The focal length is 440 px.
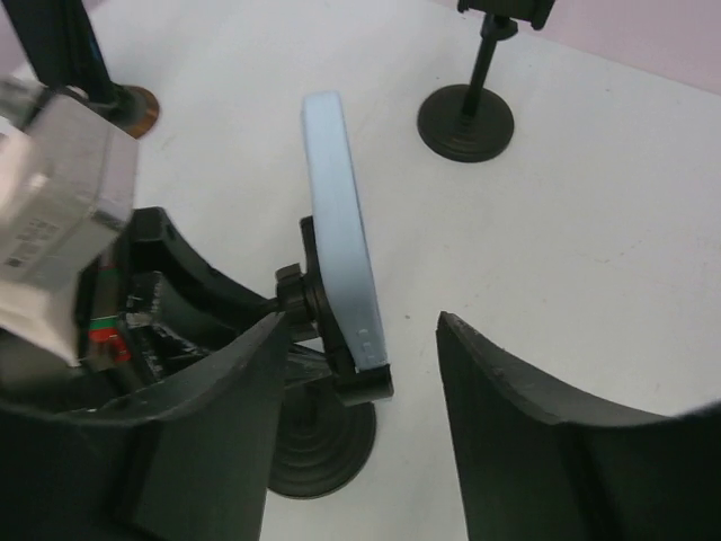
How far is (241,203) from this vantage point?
46.4 centimetres

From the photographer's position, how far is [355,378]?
0.615 feet

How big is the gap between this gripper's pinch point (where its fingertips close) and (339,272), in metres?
0.033

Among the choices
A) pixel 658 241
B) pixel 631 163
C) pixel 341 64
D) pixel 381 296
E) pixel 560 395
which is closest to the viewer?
pixel 560 395

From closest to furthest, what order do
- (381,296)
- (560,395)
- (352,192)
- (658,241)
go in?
(560,395) < (352,192) < (381,296) < (658,241)

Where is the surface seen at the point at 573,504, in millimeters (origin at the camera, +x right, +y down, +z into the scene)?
(28, 31, 58)

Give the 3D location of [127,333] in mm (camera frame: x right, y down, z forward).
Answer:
(-84, 21, 154)

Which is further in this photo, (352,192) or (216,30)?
(216,30)

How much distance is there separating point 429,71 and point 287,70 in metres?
0.180

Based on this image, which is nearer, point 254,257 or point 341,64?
point 254,257

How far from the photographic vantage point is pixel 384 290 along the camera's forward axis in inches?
16.66

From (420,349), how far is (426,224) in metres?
0.133

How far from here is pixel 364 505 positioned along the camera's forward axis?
1.125 feet

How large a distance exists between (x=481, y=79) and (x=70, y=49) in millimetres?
402

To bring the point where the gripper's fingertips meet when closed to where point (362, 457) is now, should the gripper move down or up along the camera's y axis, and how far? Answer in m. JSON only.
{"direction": "down", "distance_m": 0.131}

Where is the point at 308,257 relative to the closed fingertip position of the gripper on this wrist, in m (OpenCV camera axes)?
(-0.026, -0.024, 0.058)

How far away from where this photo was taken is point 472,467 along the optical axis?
103 mm

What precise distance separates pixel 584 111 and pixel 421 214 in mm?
257

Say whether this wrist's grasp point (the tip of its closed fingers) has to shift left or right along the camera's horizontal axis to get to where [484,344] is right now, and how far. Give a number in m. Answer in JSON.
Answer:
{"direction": "right", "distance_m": 0.032}

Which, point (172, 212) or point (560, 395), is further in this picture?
point (172, 212)

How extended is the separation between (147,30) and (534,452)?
703 mm

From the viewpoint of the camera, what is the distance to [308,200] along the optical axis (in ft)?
1.533

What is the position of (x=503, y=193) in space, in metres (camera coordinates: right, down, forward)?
(0.148, -0.086, 0.475)

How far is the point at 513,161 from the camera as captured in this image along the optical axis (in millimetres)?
494

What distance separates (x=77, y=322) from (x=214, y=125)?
0.414 meters

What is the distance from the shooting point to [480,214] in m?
0.463

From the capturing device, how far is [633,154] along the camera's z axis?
0.501 metres
